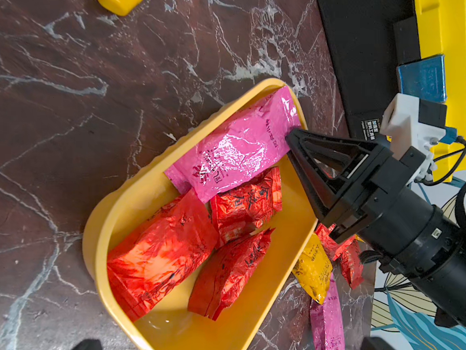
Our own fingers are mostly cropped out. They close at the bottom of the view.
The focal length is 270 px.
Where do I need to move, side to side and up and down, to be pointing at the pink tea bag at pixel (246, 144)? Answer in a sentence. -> For the TCP to aim directly at the pink tea bag at pixel (246, 144), the required in-plane correction is 15 millimeters right and 14 millimeters up.
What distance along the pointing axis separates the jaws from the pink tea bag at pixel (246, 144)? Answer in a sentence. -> The approach depth from the fingertips to the pink tea bag at pixel (246, 144) is about 182 millimeters.
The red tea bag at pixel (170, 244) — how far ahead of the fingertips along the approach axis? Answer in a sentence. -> Looking down the gripper's axis, the fingertips are behind the red tea bag at pixel (170, 244) by 115 millimeters.
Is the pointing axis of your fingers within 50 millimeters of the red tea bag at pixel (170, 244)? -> nope
